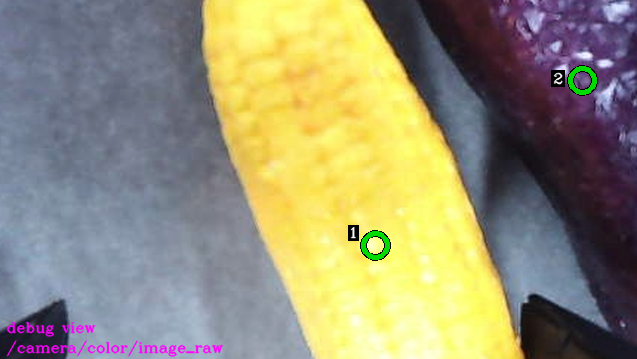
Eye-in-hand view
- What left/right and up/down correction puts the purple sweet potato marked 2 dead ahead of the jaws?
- 4.8 cm to the right; 4.8 cm up
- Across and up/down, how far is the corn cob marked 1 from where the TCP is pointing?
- 1.3 cm to the right; 2.4 cm up
